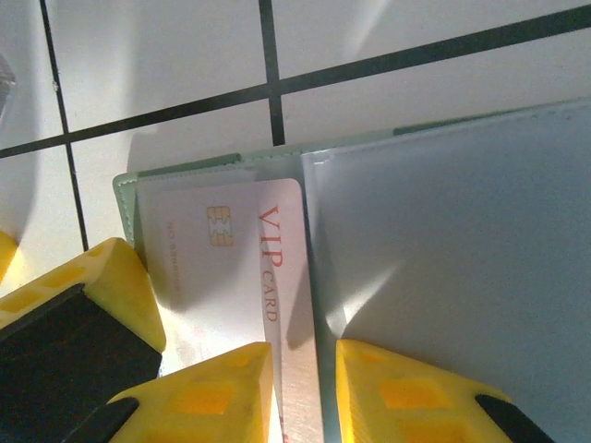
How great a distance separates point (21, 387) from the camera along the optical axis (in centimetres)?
7.9

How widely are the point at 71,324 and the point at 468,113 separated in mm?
104

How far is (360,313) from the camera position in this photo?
0.091 meters

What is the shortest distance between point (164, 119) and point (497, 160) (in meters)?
0.098

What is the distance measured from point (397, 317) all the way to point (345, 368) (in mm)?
19

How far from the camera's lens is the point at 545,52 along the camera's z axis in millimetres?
69

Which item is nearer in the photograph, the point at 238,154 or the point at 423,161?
the point at 423,161

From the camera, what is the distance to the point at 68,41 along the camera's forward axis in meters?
0.136

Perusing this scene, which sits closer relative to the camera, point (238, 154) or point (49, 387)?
point (49, 387)

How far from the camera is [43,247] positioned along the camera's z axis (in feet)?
0.558

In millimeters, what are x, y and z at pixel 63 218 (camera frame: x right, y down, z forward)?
(-101, -3, 158)

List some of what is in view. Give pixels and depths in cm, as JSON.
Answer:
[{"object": "whitish credit card", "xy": [221, 268], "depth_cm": 11.0}]

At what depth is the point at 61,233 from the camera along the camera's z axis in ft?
0.527

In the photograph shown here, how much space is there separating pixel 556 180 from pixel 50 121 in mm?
176

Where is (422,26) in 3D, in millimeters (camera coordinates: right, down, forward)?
(27, -43, 78)

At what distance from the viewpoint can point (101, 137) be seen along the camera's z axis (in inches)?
5.36

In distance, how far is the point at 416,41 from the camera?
7.9 centimetres

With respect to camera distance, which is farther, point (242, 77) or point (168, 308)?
point (168, 308)
